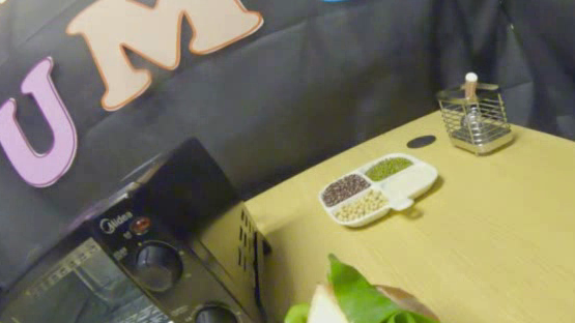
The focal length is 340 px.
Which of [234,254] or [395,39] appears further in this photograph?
[395,39]

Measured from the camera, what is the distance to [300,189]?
1.973 feet

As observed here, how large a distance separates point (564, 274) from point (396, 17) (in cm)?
66.0

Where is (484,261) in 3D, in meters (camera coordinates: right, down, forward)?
(0.163, 0.093, 0.237)

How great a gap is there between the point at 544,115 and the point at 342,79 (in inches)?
21.62

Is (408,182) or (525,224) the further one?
(408,182)

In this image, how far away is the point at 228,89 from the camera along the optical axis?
676mm

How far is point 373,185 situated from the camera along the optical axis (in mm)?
433

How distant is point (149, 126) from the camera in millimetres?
681

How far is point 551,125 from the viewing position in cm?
70.1

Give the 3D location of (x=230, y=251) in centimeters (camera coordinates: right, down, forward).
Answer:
(-5.9, 9.5, 31.9)

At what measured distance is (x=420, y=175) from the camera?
1.331 feet

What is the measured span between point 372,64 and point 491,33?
0.339 meters

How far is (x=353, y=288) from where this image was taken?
5.51 inches

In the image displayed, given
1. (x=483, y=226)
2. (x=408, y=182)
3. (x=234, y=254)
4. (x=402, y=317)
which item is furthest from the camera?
(x=408, y=182)

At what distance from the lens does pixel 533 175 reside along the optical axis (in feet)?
1.031

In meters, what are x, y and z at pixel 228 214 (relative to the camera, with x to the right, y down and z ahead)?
(-0.071, 0.068, 0.394)

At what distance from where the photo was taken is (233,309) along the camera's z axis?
0.251 metres

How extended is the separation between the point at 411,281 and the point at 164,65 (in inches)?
25.22

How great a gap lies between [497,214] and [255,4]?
0.620 m

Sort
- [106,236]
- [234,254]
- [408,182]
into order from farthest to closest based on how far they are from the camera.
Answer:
[408,182], [234,254], [106,236]

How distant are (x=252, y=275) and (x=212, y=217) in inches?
3.07

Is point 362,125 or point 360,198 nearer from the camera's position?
point 360,198
